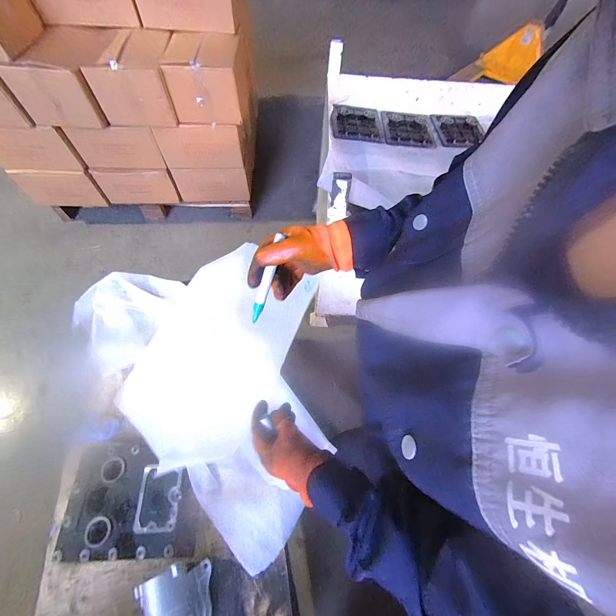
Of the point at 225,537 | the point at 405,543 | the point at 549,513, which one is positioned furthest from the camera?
the point at 225,537

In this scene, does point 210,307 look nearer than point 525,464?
No

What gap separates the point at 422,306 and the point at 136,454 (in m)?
0.755

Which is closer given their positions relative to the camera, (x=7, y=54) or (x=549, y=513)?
(x=549, y=513)

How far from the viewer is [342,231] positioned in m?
0.366

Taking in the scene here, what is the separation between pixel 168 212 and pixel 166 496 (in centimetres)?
156.9

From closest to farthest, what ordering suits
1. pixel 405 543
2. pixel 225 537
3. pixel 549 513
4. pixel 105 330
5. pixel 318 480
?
1. pixel 549 513
2. pixel 405 543
3. pixel 318 480
4. pixel 225 537
5. pixel 105 330

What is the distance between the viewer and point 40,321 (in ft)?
4.652

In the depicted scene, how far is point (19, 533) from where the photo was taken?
920 mm

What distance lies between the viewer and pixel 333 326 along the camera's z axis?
1358 millimetres

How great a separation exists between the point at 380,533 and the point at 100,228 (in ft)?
6.493

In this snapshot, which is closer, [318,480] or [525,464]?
[525,464]

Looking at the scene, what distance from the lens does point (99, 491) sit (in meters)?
0.620

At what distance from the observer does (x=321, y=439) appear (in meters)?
0.691

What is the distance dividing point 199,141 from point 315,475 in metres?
1.493

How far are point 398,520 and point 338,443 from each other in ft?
1.592

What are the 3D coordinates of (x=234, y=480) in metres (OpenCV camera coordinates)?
(-0.167, 0.390, 0.639)

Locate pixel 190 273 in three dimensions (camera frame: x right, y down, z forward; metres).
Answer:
(-0.654, -0.189, 1.569)

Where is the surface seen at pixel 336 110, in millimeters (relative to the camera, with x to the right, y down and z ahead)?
(116, -821, 1175)

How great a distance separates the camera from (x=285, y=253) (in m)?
0.363

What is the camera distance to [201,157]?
55.27 inches

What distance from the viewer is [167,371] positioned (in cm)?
73.5

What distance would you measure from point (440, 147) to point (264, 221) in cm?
98.7
